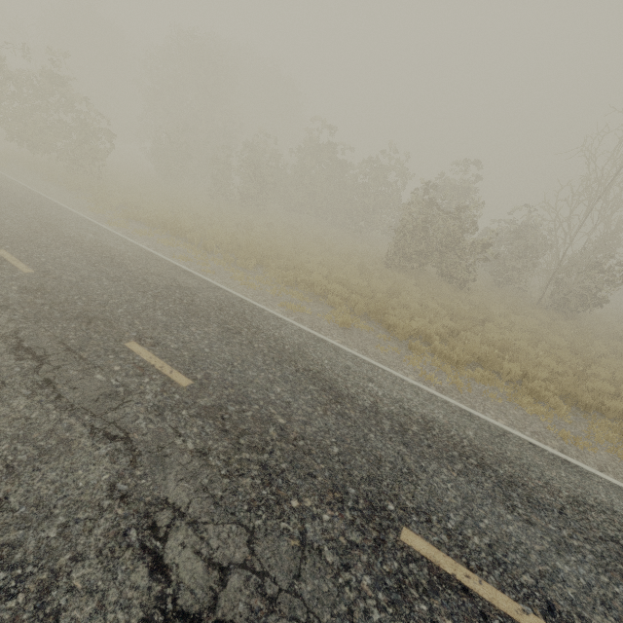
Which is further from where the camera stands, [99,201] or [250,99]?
[250,99]

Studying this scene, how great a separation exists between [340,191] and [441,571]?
26015mm

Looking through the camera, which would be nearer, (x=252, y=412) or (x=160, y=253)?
(x=252, y=412)

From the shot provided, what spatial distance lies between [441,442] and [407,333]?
404cm

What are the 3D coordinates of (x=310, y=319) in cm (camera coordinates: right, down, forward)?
(-4, 23, 884)

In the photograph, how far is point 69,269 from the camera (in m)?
7.33

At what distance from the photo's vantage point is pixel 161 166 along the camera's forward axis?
80.6ft

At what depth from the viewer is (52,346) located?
4855 millimetres

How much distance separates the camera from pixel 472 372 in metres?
8.22

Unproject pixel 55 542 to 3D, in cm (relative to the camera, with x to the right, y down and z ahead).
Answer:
(-223, 202, 272)

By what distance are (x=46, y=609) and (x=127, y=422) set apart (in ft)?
6.02

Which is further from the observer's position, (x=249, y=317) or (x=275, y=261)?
(x=275, y=261)

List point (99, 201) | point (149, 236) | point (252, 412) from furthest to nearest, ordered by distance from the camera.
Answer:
point (99, 201)
point (149, 236)
point (252, 412)

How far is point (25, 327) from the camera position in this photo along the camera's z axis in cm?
509

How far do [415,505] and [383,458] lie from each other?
72cm

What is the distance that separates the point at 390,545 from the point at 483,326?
1167 cm

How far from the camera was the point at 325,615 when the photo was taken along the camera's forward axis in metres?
2.70

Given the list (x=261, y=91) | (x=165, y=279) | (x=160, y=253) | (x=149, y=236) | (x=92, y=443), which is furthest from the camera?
(x=261, y=91)

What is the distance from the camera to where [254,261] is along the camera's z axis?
1131cm

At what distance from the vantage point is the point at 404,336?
898 cm
